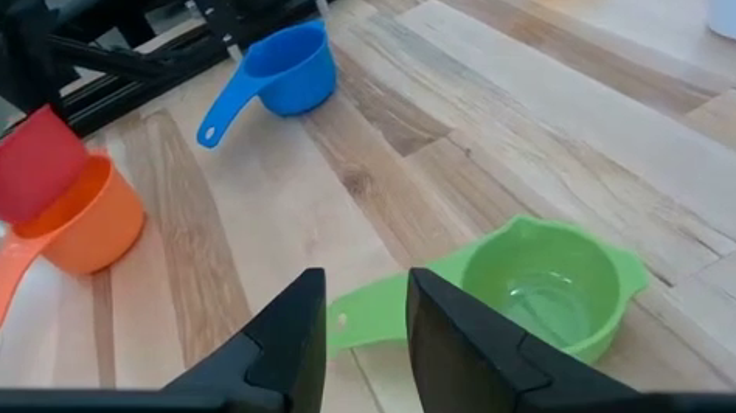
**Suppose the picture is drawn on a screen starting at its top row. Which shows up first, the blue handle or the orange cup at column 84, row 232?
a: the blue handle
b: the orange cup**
a

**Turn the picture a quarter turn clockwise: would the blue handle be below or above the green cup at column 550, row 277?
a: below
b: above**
b

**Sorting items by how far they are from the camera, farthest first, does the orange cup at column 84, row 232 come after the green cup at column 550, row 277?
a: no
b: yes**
a

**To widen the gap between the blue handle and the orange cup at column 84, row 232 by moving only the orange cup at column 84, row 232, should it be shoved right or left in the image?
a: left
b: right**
a

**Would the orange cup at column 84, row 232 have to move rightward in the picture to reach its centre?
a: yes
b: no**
a

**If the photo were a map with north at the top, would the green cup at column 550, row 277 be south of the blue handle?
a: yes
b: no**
a

